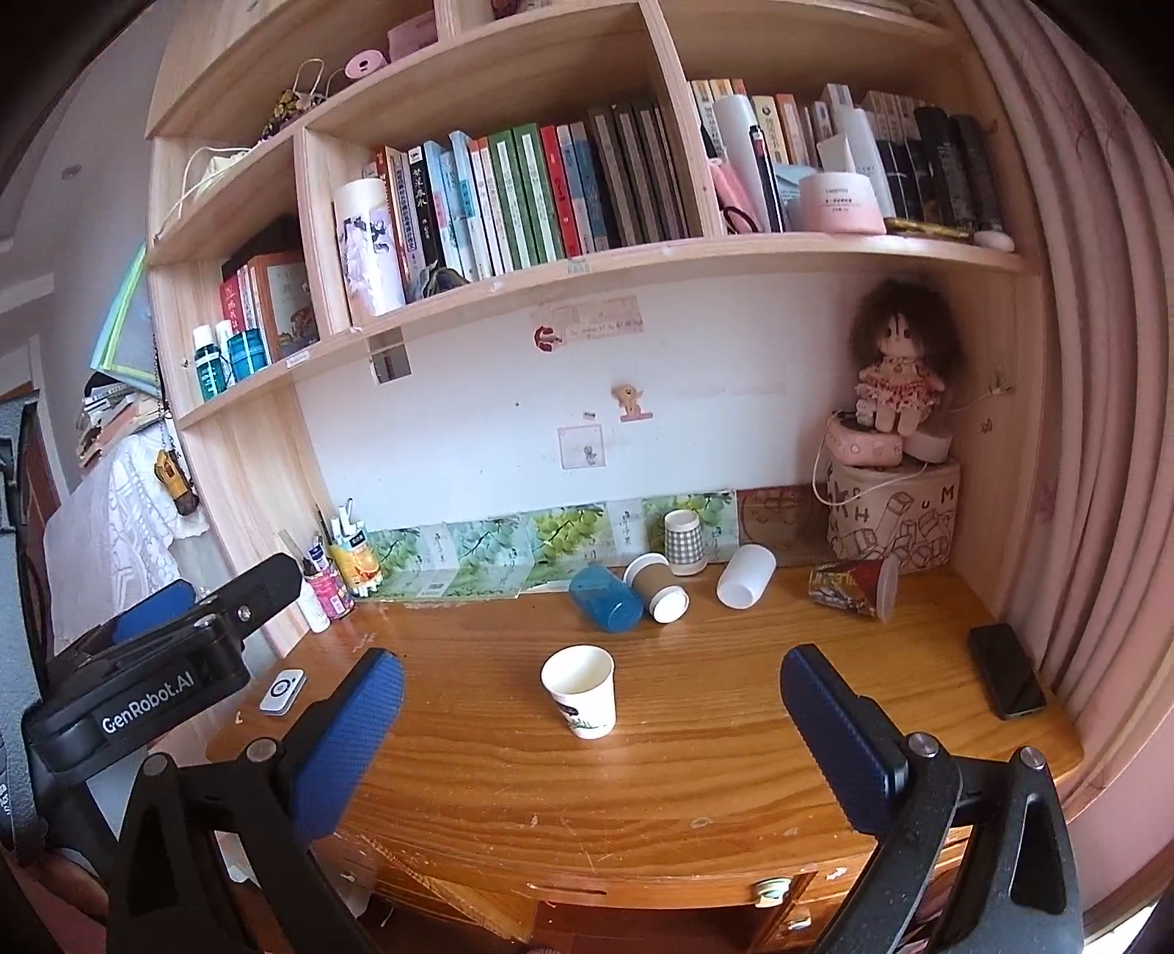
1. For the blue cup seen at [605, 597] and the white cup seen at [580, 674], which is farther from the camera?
blue cup
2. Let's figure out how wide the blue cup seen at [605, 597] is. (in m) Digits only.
0.066
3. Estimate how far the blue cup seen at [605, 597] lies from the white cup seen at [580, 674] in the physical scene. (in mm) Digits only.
157
